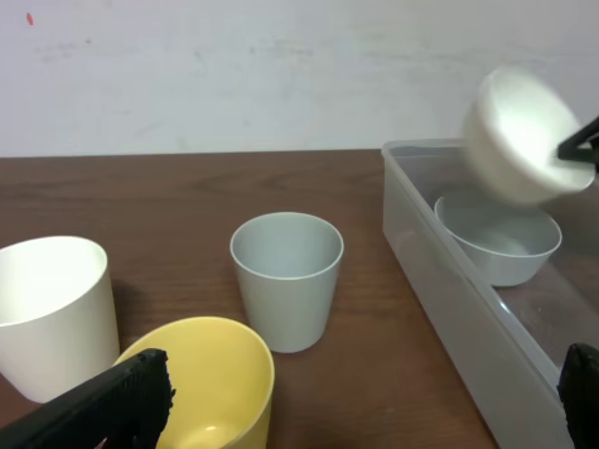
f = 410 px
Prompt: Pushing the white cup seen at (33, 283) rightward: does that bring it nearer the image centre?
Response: yes

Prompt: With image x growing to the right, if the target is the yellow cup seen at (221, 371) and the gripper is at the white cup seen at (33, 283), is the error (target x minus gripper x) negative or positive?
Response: positive

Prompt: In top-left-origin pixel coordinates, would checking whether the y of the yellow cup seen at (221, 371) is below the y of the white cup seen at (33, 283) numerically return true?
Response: no

